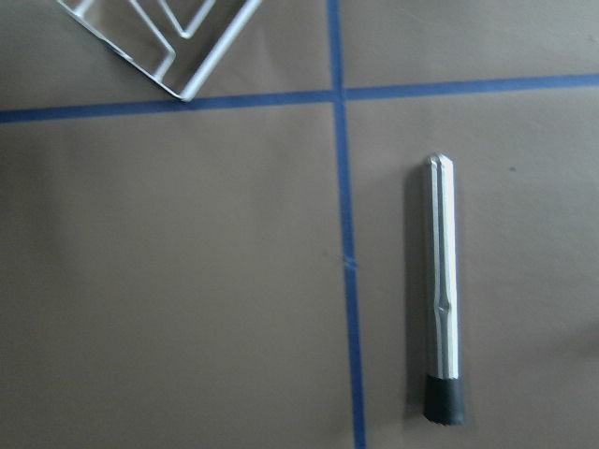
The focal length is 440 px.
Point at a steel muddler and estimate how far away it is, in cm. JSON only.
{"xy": [442, 299], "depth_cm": 35.1}
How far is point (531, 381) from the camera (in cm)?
35.4
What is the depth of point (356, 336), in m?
0.359
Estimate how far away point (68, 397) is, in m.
0.372
